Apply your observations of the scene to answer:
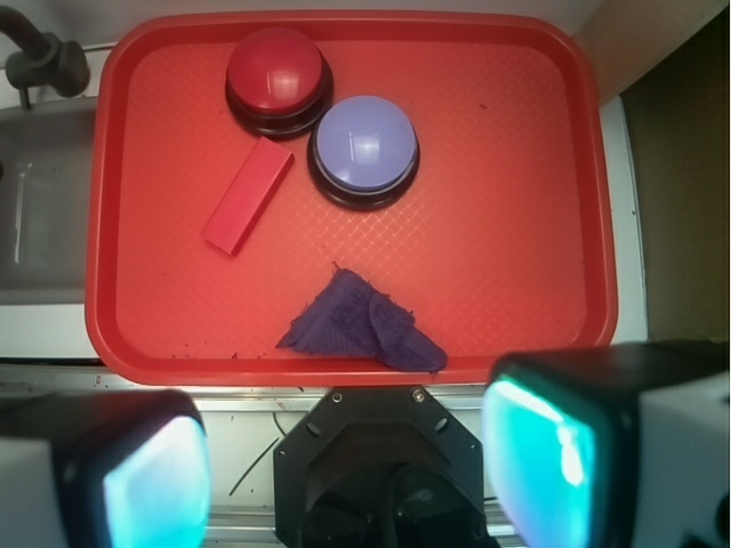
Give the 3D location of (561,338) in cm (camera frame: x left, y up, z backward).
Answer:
(-17.8, -4.9, -30.7)

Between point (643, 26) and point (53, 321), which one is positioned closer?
point (643, 26)

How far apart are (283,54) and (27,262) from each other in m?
0.282

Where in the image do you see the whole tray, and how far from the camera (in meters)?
(525, 228), 0.315 meters

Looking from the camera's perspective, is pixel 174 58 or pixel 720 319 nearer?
pixel 720 319

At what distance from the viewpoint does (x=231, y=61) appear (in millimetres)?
290

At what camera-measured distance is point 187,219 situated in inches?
12.26

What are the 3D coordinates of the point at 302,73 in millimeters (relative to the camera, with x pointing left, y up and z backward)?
(35, 160, -286)

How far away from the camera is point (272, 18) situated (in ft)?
1.043

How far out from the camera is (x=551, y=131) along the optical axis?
0.323 metres

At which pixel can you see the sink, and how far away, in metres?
(40,218), 0.314 metres

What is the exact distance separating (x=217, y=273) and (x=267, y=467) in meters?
0.163

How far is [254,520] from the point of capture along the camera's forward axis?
295 millimetres

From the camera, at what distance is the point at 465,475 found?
259mm

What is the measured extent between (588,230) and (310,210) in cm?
23.7

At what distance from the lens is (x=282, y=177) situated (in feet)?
1.013

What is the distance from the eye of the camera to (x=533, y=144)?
12.66 inches

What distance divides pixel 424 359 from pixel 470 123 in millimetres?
205
